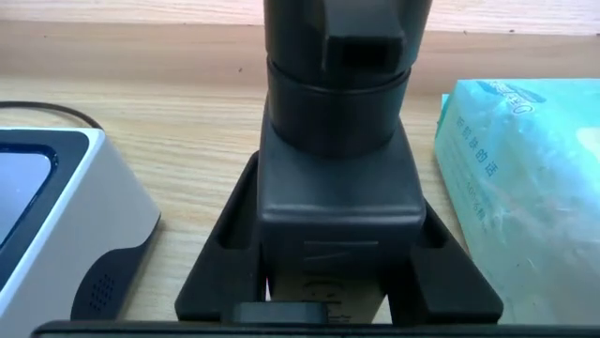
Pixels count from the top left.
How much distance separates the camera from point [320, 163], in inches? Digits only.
2.9
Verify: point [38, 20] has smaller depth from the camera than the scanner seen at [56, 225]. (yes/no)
No
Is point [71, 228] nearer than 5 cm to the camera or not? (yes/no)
No
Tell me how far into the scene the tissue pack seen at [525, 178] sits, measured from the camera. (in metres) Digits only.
0.123
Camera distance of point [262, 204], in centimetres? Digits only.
6.7
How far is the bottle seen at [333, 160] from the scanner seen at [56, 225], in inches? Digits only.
3.9
